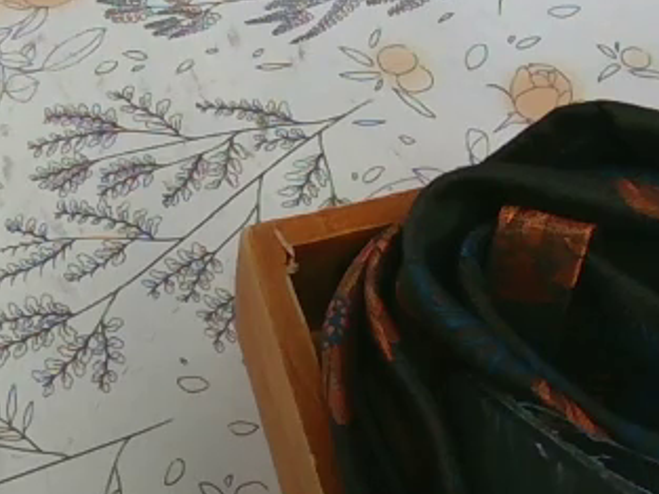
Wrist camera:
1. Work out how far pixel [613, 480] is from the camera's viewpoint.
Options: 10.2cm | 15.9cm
10.2cm
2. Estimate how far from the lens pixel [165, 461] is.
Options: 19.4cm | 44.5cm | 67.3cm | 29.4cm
19.4cm
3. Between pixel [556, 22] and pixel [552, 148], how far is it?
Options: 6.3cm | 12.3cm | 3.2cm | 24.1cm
12.3cm
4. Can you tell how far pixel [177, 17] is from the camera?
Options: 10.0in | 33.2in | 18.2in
10.0in
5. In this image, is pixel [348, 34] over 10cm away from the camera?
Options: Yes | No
Yes
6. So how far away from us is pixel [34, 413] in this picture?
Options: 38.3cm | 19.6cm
19.6cm
